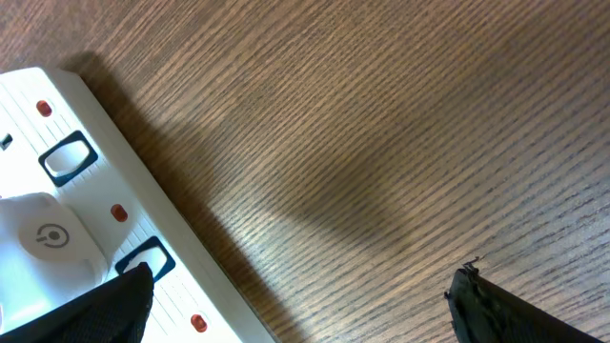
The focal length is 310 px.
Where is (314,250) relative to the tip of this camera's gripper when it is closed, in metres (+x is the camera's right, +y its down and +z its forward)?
(0.005, -0.002, 0.034)

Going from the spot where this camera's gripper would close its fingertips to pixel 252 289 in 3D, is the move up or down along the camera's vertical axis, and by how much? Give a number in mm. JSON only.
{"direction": "down", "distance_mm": 18}

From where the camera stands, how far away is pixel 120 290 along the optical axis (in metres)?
0.08

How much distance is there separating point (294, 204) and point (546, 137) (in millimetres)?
93

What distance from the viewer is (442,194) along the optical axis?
11.4 centimetres

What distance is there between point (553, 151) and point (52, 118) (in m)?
0.19

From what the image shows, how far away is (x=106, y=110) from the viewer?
0.475 ft

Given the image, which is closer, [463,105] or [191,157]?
[463,105]

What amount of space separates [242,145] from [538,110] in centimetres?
10.9

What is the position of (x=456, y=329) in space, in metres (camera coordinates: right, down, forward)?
(0.047, 0.048, 0.093)

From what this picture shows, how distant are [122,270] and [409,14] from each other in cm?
14.5

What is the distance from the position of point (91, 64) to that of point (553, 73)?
18.9 centimetres

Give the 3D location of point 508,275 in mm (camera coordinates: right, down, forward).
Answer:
(75, 38, 111)

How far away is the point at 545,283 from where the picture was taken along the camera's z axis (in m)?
0.11

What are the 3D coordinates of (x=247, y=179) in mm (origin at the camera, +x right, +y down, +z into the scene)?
(-23, 4, 132)

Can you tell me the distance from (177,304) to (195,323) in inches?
0.41

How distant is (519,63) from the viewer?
103 millimetres

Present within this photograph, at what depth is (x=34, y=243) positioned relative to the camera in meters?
0.10

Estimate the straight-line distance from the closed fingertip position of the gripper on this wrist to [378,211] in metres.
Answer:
0.04

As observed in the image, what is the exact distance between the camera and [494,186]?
4.31 inches

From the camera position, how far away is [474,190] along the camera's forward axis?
0.365 feet

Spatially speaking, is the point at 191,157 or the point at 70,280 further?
the point at 191,157

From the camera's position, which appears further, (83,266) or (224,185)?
(224,185)

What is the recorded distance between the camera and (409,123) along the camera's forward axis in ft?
0.38

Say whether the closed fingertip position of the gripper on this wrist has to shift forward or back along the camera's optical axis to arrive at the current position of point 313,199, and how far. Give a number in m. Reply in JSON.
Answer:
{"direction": "forward", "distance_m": 0.031}
